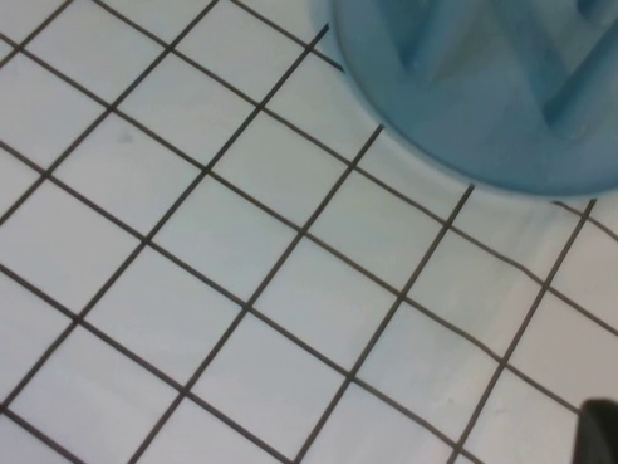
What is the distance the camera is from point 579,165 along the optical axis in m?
0.345

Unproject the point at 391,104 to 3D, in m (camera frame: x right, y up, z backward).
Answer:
(0.037, 0.057, -0.345)

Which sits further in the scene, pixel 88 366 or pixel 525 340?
pixel 525 340

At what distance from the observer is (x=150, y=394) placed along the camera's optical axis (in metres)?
0.281

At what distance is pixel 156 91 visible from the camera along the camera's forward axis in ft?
1.098

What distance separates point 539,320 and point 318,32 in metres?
0.165

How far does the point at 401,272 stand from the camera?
0.314 metres

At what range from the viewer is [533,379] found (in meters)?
0.302

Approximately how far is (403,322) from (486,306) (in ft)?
0.120

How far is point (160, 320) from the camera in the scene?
29.3 cm

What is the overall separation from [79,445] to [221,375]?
55 millimetres

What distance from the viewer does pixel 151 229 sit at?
308 millimetres

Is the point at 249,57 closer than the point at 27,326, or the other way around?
the point at 27,326

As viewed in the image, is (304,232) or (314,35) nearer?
(304,232)

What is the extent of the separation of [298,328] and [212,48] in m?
0.136

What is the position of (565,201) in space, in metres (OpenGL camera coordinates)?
(0.114, 0.013, -0.338)

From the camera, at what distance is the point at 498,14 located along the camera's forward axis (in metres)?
0.377

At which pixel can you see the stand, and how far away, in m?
(520,121), 0.352 m
